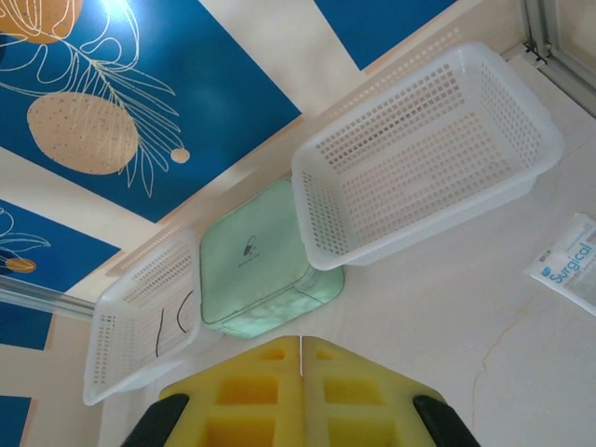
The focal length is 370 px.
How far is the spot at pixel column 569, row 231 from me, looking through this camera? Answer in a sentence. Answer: The range from the camera to the spot at pixel column 569, row 231 is 44.1 cm.
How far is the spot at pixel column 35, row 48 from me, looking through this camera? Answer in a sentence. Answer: The range from the camera to the spot at pixel column 35, row 48 is 50.6 cm.
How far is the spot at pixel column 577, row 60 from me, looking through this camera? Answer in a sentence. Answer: The range from the camera to the spot at pixel column 577, row 60 is 55.6 cm.
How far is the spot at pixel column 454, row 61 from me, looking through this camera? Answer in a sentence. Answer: The range from the camera to the spot at pixel column 454, row 61 is 55.6 cm.
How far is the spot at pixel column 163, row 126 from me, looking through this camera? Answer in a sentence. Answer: The range from the camera to the spot at pixel column 163, row 126 is 63.7 cm.
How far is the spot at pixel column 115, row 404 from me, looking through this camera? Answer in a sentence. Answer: The range from the camera to the spot at pixel column 115, row 404 is 83.7 cm.
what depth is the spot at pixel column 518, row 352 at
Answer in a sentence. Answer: The estimated depth of the spot at pixel column 518, row 352 from the camera is 42.7 cm.
